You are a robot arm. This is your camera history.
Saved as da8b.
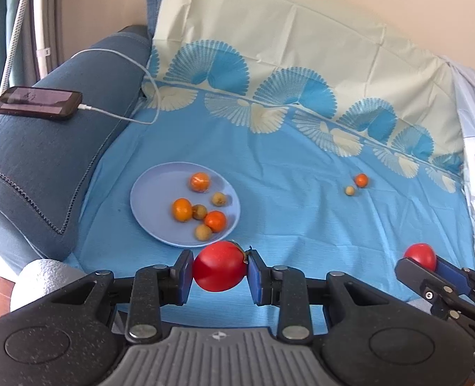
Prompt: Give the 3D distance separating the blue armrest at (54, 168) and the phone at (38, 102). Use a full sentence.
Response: The direct distance between the blue armrest at (54, 168) and the phone at (38, 102) works out to 0.127 m.

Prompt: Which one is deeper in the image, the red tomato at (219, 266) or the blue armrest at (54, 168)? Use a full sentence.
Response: Of the blue armrest at (54, 168) and the red tomato at (219, 266), the one with the larger depth is the blue armrest.

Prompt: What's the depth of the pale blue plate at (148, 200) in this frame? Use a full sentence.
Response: From the viewpoint of this photo, the pale blue plate at (148, 200) is 0.447 m away.

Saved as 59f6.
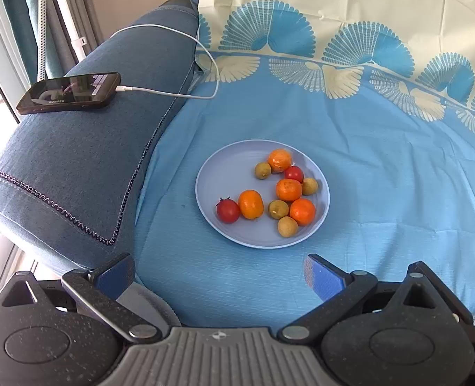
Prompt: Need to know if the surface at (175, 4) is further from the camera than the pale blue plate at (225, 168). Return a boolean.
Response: true

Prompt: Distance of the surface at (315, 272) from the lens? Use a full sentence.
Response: The distance from the camera to the surface at (315, 272) comes out to 0.126 m.

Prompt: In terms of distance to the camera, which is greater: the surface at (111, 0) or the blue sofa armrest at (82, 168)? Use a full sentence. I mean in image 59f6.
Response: When the surface at (111, 0) and the blue sofa armrest at (82, 168) are compared by camera distance, the farther is the surface at (111, 0).

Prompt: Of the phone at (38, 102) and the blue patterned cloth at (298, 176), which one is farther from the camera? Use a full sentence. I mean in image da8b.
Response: Between the blue patterned cloth at (298, 176) and the phone at (38, 102), the object deeper in the scene is the blue patterned cloth.

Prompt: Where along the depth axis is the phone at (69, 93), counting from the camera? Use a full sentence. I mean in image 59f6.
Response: The camera is separated from the phone at (69, 93) by 0.285 m.

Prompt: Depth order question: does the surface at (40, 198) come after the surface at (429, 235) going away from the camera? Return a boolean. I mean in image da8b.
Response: false

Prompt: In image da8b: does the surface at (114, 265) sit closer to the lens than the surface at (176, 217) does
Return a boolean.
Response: true

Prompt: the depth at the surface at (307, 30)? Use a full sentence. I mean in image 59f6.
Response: The distance from the camera to the surface at (307, 30) is 0.575 m.

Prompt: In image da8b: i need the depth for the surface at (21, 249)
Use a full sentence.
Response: The photo places the surface at (21, 249) at a depth of 0.268 m.

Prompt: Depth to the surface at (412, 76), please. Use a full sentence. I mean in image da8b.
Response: The z-distance from the camera to the surface at (412, 76) is 0.725 m.

